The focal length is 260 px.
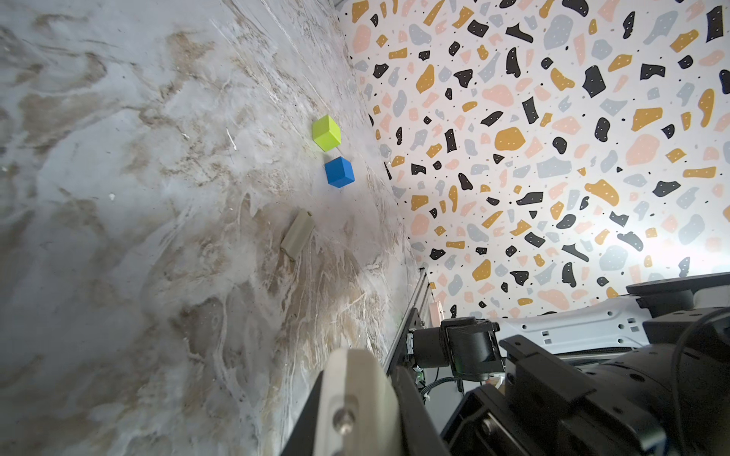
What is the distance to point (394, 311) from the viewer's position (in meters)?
0.467

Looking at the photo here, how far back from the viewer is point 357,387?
66 millimetres

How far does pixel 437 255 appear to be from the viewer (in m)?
0.746

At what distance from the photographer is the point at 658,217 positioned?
0.578m

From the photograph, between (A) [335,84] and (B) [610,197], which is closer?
(A) [335,84]

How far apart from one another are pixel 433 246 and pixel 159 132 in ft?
2.207

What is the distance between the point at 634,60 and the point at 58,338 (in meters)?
0.913

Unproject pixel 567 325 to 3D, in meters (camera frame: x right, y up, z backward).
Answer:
(0.295, -0.114, -0.364)

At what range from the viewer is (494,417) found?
0.129m

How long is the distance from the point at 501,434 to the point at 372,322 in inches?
10.43

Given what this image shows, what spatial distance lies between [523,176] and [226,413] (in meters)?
0.732

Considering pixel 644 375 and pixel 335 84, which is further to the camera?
pixel 335 84

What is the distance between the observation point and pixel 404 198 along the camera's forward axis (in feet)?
2.434

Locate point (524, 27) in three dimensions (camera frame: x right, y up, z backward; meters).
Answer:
(0.370, 0.446, -0.578)

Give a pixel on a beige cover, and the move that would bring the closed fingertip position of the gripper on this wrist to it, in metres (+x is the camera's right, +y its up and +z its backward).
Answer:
(297, 235), offset (-0.066, 0.055, -0.182)

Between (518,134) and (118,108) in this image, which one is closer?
(118,108)

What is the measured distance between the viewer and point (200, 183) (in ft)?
0.638

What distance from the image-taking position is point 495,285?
0.714 meters
